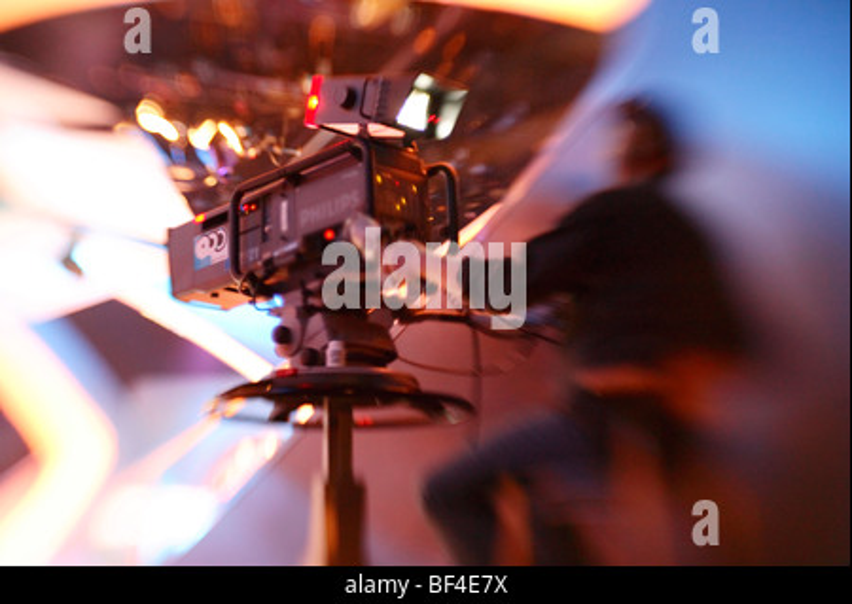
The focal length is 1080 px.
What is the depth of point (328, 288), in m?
2.507
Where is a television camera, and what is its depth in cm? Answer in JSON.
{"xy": [294, 271], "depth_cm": 256.4}
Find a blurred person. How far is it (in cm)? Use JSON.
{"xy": [608, 347], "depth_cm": 274.0}
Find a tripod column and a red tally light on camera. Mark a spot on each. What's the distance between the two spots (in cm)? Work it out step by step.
Tripod column: pixel (341, 478), depth ≈ 244.7 cm
Red tally light on camera: pixel (313, 103), depth ≈ 250.6 cm
Difference in the image plane ≈ 86.3 cm
Depth difference = 250.6 - 244.7 = 5.9 cm
Distance = √(difference in the image plane² + depth difference²) = √(86.3² + 5.9²) = 86.5 cm
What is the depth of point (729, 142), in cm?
279.9
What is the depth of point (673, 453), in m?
2.720
